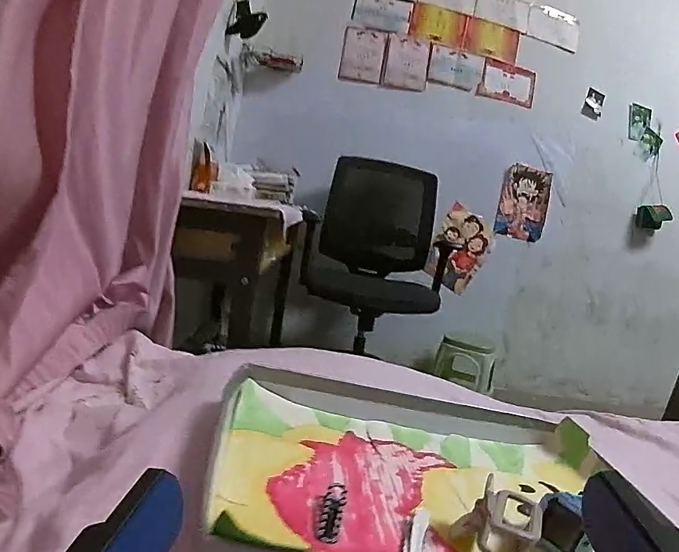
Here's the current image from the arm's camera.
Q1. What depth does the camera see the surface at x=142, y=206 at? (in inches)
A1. About 36.1 inches from the camera.

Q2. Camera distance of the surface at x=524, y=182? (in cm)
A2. 220.4 centimeters from the camera.

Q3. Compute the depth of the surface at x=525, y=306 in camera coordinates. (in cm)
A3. That's 227.3 centimeters.

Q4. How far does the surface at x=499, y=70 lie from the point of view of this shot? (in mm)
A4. It's about 2140 millimeters away.

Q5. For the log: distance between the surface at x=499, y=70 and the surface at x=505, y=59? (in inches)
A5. My estimate is 3.0 inches.

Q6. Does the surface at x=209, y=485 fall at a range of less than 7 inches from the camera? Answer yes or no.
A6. No

